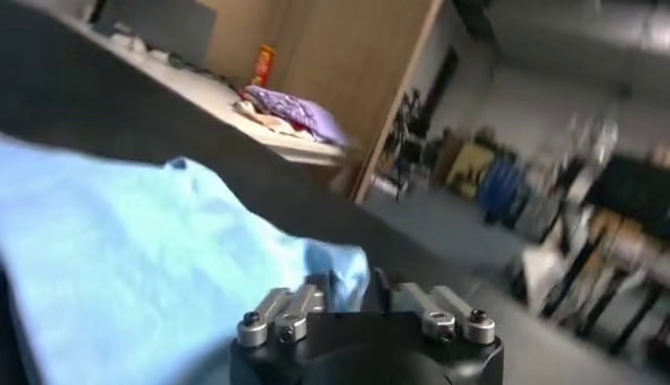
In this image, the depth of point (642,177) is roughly 162.0 cm.
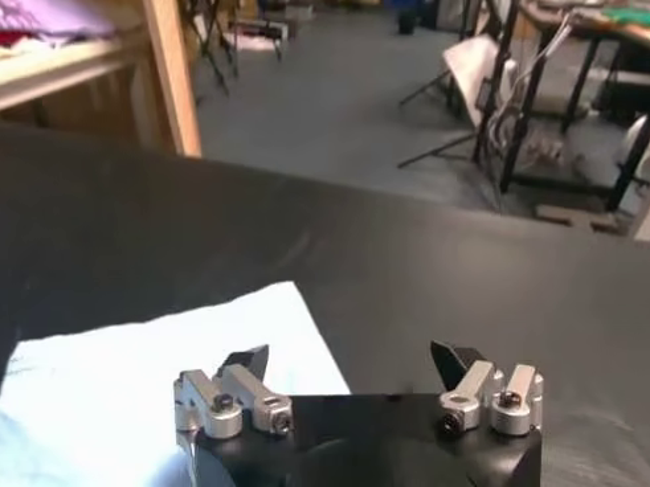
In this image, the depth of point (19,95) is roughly 73.1 cm.
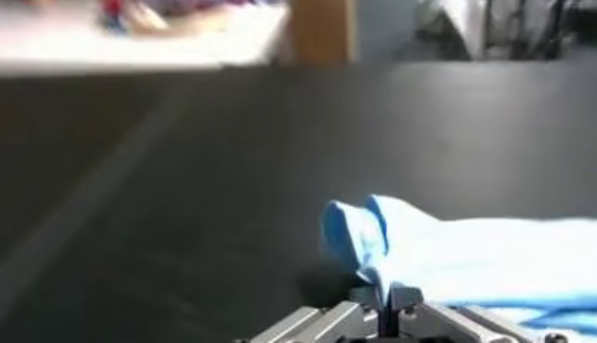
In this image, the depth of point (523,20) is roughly 206.3 cm.
